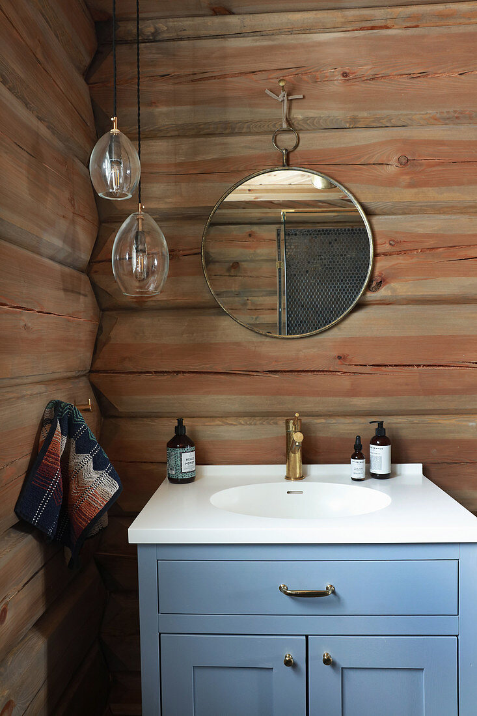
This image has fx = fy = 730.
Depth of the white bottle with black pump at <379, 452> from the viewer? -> about 2.16 m
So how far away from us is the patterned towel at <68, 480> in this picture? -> about 1.95 m
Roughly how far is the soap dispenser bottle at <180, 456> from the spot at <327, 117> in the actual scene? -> about 1.13 m
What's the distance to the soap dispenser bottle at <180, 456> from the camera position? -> about 2.14 m
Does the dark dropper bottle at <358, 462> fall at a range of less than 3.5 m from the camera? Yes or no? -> yes
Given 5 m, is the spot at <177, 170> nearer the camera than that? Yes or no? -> yes
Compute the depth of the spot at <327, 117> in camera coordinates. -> about 2.26 m
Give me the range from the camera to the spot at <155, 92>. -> about 2.29 m
